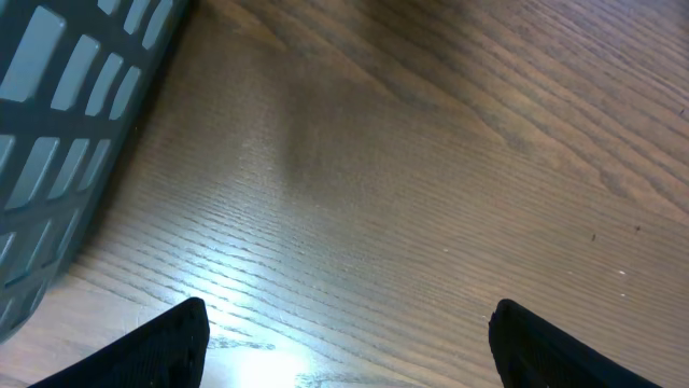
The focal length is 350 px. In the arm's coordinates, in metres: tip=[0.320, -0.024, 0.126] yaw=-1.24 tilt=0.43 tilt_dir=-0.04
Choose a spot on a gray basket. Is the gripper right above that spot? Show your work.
Gray basket: at (82, 49)
Spot straight below the gripper: (310, 234)
Error right in the image ≈ -0.082 m
Error up in the image ≈ 0.080 m
Image right, in the arm's axes = (cos(yaw), sin(yaw)) = (cos(-1.24), sin(-1.24)) = (0.325, -0.946)
Image up, in the arm's axes = (-sin(yaw), cos(yaw)) = (0.946, 0.325)
Move = error right · image right + error up · image up = -0.082 · (0.325, -0.946) + 0.080 · (0.946, 0.325) = (0.049, 0.104) m
Goal = tip + move = (0.320, -0.024) + (0.049, 0.104) = (0.369, 0.080) m
Distance to move = √(0.049² + 0.104²) = 0.115 m
Lined up (within 0.02 m)? 0.115 ≥ 0.02, so no
